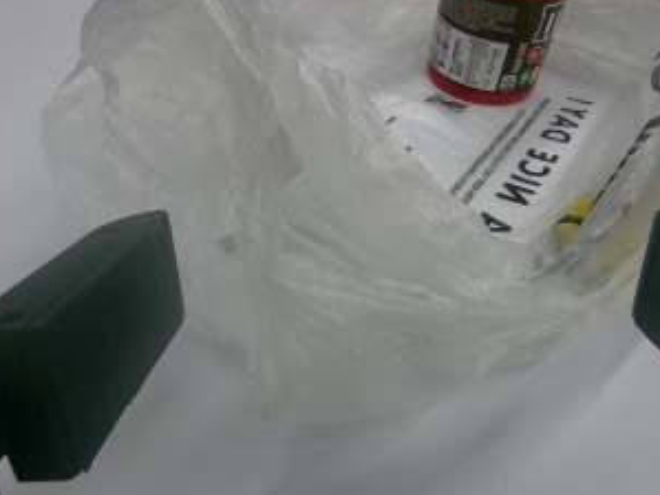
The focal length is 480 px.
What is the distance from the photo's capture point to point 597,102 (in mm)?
263

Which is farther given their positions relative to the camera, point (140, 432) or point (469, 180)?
point (469, 180)

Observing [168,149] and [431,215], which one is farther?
[168,149]

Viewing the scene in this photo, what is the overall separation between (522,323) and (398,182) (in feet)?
0.17

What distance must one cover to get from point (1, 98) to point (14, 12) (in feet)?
0.34

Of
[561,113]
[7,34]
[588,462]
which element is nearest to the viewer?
[588,462]

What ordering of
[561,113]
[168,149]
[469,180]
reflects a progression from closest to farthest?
[168,149] < [469,180] < [561,113]

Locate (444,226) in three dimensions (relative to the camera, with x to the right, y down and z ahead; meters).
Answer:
(0.034, -0.006, 0.137)

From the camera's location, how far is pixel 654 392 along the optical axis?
146 millimetres

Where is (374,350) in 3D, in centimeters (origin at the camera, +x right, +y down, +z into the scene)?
(1.0, 2.3, 10.7)

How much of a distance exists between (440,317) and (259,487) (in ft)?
0.22

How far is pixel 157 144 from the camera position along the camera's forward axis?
0.542 ft

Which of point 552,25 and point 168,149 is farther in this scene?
point 552,25

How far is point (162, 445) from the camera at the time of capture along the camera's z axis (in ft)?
0.44

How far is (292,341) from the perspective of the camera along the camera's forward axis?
0.10 m

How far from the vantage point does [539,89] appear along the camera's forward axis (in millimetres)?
271

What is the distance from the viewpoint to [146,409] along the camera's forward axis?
0.14 m

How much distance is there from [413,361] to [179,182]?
0.344ft

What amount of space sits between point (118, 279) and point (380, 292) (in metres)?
0.06

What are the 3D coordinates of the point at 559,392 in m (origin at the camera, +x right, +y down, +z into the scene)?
(0.073, 0.046, 0.146)

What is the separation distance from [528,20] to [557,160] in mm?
71

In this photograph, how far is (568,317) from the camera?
0.428 ft

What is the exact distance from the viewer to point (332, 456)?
0.13m
